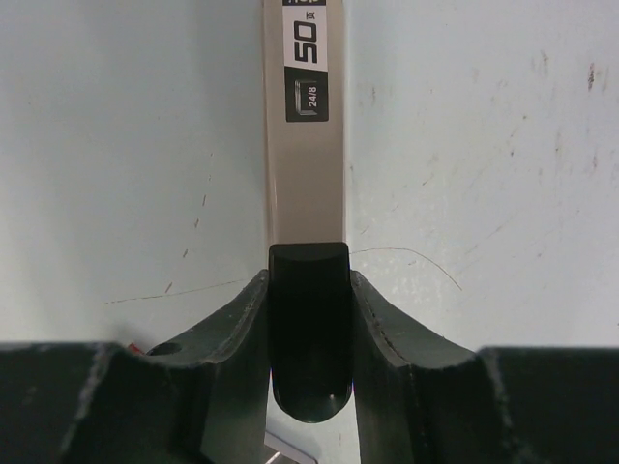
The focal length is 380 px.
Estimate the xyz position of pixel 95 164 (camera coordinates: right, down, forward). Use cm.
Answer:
(-9.3, -3.0, 15.9)

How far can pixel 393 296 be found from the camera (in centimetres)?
18.5

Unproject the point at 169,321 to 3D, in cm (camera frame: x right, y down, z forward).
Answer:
(-7.0, 4.2, 18.3)

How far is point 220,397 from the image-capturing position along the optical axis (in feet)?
0.218

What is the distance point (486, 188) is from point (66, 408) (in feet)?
0.574

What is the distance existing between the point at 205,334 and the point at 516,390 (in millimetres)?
66

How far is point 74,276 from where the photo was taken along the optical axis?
17.4 centimetres

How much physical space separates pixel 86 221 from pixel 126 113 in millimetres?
52

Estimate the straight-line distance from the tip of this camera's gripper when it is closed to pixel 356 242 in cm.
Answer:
3.6

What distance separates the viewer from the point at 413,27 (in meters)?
0.150

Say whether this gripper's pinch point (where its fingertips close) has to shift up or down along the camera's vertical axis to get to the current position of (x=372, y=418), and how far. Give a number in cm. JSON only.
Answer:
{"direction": "down", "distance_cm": 2.7}

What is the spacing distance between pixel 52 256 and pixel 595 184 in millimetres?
251

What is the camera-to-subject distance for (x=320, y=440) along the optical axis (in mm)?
211

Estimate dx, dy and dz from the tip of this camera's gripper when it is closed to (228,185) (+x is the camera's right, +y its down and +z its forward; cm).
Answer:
(-3.6, -3.8, 1.5)

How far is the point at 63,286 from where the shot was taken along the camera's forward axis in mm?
175

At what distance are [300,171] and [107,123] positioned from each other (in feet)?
0.289

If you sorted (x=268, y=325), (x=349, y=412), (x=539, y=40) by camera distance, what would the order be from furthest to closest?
(x=349, y=412) → (x=539, y=40) → (x=268, y=325)

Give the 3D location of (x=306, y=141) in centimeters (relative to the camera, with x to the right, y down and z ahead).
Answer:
(-0.3, -3.1, 12.8)

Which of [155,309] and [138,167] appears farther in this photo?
[155,309]

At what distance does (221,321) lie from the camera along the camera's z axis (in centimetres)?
9.2

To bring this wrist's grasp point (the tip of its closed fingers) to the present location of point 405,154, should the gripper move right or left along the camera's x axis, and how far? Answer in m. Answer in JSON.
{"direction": "right", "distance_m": 0.041}

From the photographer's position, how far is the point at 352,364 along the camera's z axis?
0.426 feet

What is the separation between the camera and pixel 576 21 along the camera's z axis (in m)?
0.152

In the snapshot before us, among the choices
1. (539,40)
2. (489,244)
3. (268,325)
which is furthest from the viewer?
(489,244)

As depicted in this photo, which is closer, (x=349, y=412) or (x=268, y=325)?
(x=268, y=325)

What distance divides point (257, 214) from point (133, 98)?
69mm
